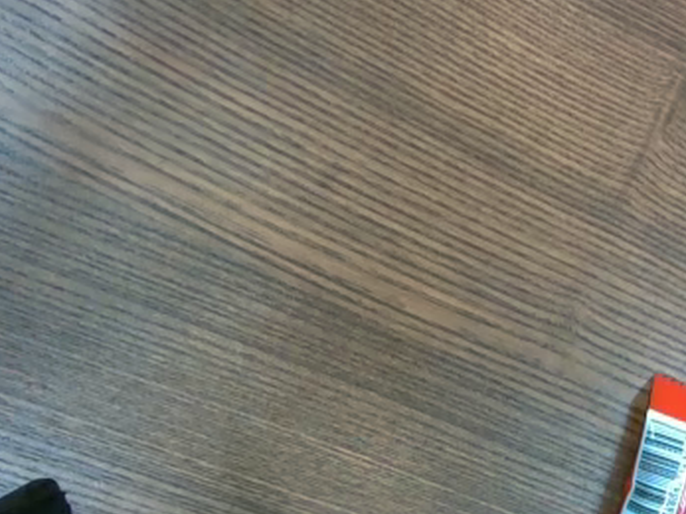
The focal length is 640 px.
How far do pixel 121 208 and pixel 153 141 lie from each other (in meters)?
0.018

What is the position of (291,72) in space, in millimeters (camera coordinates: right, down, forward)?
(-12, -46, 166)

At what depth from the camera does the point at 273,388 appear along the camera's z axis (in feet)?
0.543

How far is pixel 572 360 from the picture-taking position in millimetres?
173

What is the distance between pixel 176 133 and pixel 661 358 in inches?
5.69

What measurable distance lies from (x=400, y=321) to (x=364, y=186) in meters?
0.036

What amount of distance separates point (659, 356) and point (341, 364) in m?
0.091

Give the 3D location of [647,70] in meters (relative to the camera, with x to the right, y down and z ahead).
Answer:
(0.085, -0.052, 0.174)

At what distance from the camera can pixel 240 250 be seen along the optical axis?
6.49 inches

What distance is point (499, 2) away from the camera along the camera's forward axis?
170 mm

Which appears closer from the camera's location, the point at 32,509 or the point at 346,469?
the point at 32,509

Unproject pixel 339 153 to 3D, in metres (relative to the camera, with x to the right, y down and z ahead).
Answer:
(-0.001, -0.026, 0.167)

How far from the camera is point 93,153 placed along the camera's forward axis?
16.2 cm

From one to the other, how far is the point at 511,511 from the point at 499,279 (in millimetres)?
64

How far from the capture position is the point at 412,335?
16.9 centimetres

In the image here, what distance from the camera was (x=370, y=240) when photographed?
0.168m

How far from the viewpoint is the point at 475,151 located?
170 mm

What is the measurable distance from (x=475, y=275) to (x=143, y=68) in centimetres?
9.8

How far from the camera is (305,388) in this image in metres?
0.166
